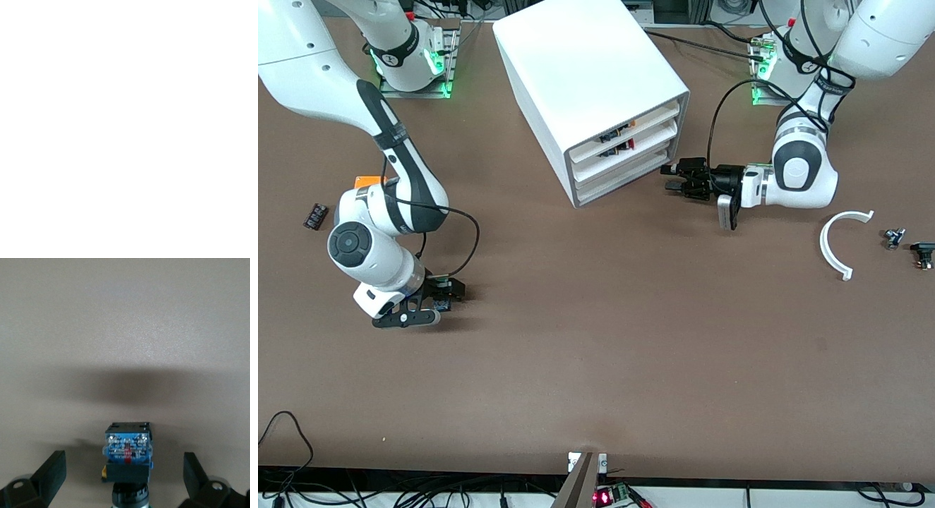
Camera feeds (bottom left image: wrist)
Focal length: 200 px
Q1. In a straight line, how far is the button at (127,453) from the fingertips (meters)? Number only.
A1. 0.019

